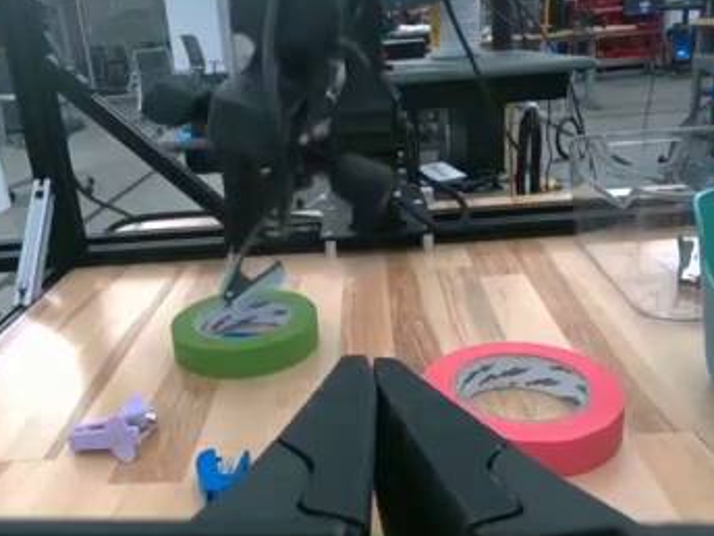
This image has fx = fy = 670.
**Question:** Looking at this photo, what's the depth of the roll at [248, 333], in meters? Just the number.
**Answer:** 0.52

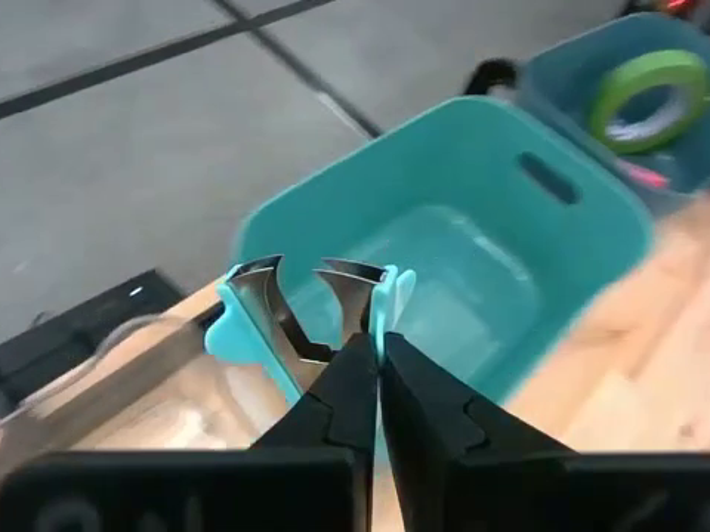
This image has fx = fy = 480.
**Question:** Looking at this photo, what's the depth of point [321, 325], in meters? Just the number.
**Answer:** 0.38

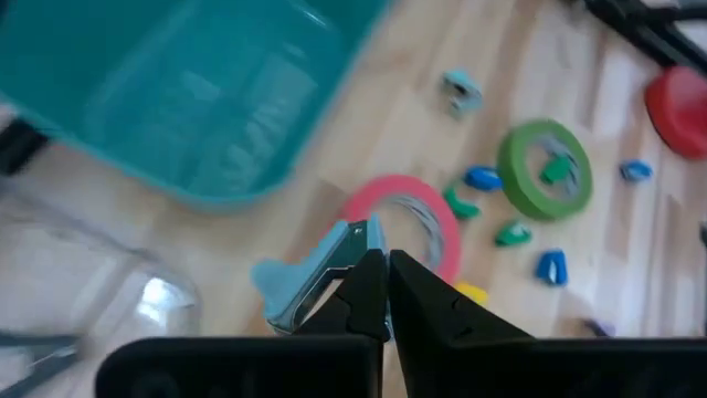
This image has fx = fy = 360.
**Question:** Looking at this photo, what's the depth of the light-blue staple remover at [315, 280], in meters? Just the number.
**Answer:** 0.12

